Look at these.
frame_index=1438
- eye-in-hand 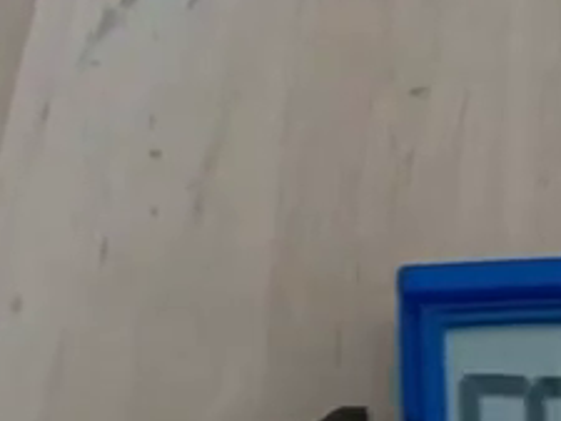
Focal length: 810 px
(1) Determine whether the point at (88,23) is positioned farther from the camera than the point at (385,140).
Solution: yes
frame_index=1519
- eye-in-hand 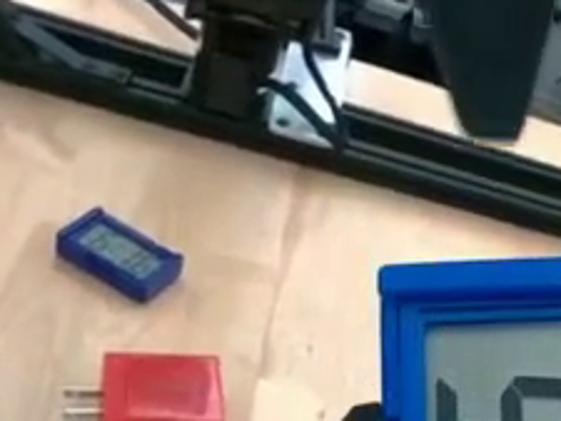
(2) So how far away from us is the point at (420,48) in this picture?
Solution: ~227.4 cm
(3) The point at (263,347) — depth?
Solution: ~47.1 cm
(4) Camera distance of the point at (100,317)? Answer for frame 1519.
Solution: ~46.4 cm
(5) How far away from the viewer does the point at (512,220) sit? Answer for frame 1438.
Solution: ~11.6 cm
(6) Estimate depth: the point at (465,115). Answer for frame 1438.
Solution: ~12.5 cm
